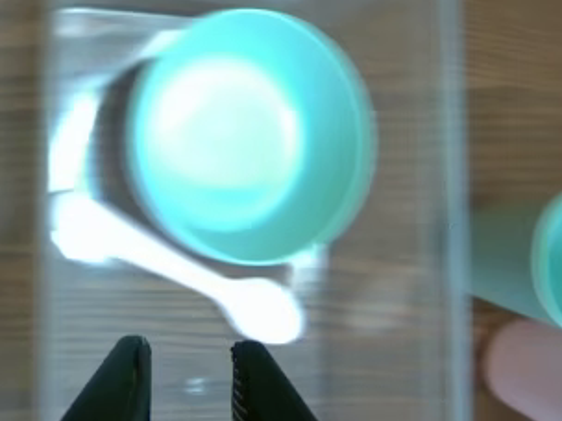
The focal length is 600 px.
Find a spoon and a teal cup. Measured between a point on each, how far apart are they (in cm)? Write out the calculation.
Spoon: at (259, 305), depth ≈ 34.4 cm
Teal cup: at (252, 130), depth ≈ 32.4 cm
Offset in the image plane ≈ 10.0 cm
Depth offset = 34.4 - 32.4 = 2.0 cm
Total distance = √(offset in the image plane² + depth offset²) = √(10.0² + 2.0²) = 10.2 cm
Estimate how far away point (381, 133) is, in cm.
37.7
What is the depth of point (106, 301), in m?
0.32
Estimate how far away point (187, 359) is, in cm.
32.8
